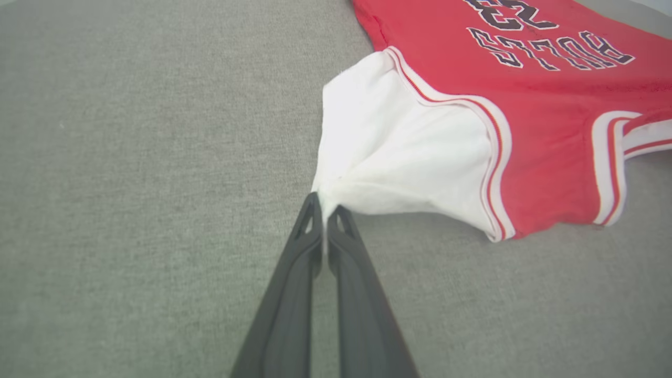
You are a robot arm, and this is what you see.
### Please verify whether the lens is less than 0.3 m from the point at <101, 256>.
yes

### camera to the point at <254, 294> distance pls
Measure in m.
0.127 m

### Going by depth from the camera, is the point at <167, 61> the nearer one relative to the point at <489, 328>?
no

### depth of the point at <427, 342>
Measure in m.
0.126 m

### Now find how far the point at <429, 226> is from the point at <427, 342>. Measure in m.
0.059 m

